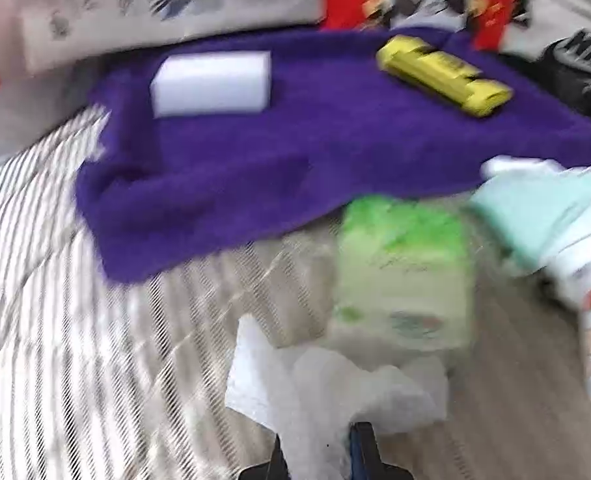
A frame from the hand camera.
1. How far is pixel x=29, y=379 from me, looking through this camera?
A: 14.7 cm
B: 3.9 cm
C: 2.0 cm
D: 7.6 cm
A
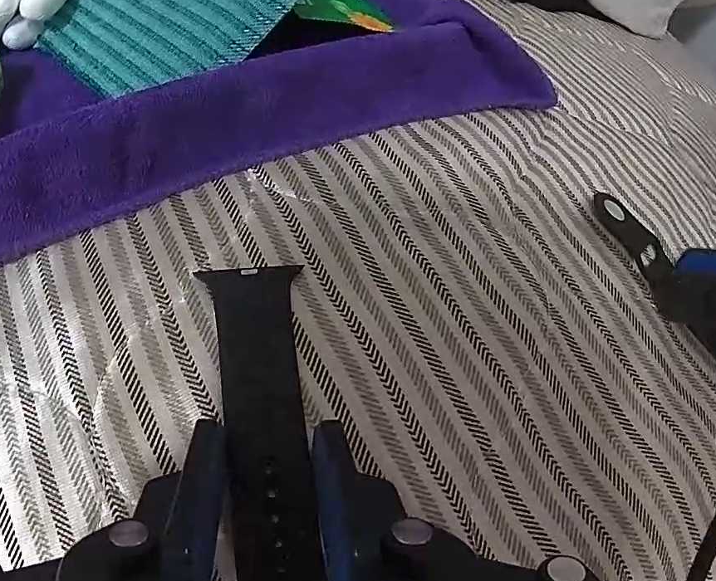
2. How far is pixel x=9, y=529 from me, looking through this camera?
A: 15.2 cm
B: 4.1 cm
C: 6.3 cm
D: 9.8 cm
D
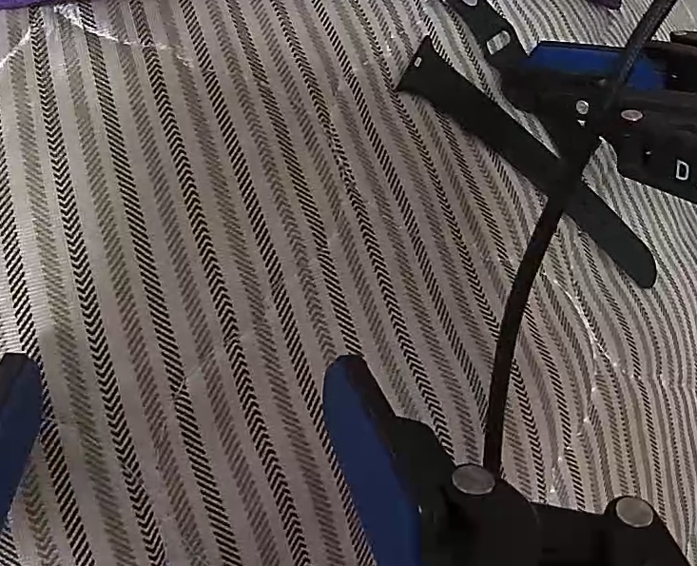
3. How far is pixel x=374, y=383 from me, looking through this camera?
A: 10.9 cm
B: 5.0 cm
A
